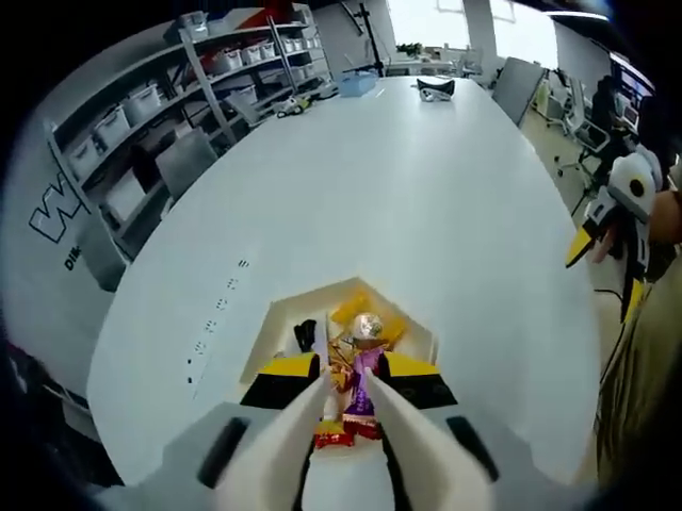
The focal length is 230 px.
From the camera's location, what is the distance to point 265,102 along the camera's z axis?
2.182 metres

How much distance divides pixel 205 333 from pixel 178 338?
0.250ft

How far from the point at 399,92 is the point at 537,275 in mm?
1043

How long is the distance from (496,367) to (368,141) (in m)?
0.570

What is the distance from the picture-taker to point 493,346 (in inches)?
7.82

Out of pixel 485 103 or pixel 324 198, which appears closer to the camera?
pixel 324 198

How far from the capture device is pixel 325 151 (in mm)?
558

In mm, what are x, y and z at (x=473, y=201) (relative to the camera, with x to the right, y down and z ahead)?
(219, -92, 333)

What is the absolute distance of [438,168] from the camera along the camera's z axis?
40.7 cm

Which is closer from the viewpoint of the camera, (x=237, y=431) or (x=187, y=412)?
(x=237, y=431)

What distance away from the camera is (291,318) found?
0.889 feet

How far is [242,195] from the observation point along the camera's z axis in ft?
1.722

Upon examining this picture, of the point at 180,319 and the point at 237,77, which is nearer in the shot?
the point at 180,319

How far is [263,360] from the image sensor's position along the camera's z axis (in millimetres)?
236

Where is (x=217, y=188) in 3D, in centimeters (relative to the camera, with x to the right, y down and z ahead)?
(-40.3, -21.0, 60.8)

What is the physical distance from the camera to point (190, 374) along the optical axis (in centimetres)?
25.4

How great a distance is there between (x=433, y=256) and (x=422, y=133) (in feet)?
1.345
